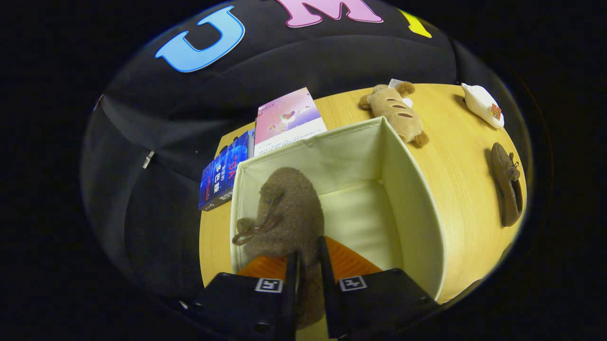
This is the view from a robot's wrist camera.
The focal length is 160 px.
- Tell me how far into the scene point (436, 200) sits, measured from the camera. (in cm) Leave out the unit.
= 21.9
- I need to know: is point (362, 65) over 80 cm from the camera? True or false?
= False
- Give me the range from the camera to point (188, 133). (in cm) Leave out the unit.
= 57.4
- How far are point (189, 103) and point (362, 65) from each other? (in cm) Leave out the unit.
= 69.5
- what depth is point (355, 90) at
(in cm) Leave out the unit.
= 44.8
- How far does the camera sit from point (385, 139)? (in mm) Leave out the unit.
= 166
